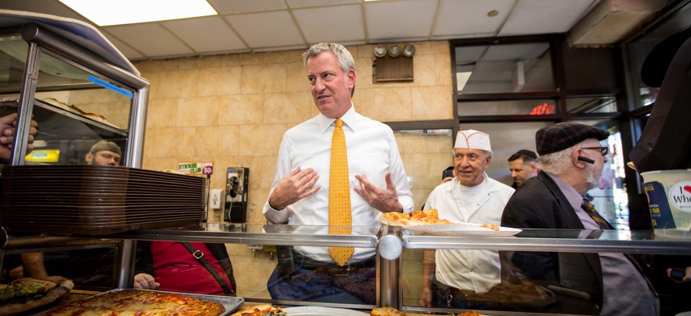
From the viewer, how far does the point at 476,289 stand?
43.3 inches

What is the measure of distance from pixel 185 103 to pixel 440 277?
15.1ft

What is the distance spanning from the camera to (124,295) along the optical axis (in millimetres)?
1153

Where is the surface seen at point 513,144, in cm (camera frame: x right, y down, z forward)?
(226, -18, 413)

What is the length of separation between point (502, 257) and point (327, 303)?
63cm

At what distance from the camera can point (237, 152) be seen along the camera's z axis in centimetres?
435

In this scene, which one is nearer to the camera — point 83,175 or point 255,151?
point 83,175

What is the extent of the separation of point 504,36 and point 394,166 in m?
3.32

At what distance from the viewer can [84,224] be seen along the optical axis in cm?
82

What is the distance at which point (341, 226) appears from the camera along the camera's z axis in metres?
1.13

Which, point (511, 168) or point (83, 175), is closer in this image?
point (83, 175)

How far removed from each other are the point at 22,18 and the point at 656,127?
1.91 metres

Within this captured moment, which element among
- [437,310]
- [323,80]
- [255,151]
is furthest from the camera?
[255,151]

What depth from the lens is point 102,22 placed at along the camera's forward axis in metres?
3.66

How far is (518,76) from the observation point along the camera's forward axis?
4281mm

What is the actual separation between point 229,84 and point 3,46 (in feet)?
11.9

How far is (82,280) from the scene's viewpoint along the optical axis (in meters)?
1.26

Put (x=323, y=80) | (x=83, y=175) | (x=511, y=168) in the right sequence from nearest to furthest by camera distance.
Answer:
1. (x=83, y=175)
2. (x=323, y=80)
3. (x=511, y=168)

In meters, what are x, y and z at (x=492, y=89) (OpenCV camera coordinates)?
(2.05, -0.96, 4.26)

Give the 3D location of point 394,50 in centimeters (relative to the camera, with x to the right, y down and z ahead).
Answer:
(65, -144, 408)

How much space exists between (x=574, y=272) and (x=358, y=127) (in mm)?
1224

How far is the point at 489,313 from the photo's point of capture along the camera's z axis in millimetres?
1002
